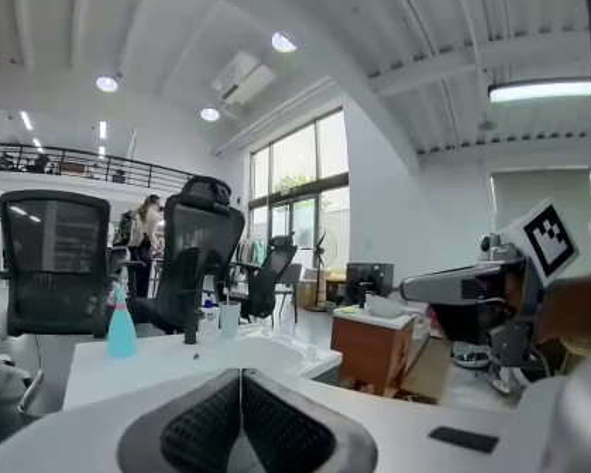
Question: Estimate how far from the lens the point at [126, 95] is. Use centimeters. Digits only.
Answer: 398.9

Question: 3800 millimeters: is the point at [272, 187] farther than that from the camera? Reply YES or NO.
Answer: YES

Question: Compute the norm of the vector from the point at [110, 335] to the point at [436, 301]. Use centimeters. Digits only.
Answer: 67.8

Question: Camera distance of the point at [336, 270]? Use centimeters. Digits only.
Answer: 445.0

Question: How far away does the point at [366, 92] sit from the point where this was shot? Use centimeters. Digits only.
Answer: 189.3

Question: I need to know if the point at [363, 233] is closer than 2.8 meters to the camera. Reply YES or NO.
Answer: NO

